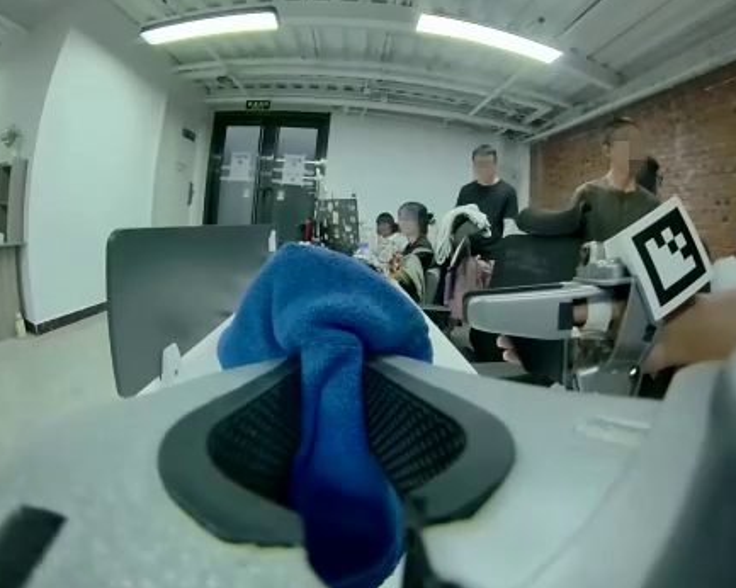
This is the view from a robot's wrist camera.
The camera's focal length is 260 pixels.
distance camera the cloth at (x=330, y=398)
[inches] Approximately 3.8 inches.
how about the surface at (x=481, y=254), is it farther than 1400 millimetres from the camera Yes.
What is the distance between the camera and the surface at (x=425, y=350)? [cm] Roughly 11.4 centimetres.
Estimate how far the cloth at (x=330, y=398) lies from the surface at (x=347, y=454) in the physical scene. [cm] About 2.6 centimetres.
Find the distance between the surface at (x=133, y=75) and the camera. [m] Close to 1.245 metres.
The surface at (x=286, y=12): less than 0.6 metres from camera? No.
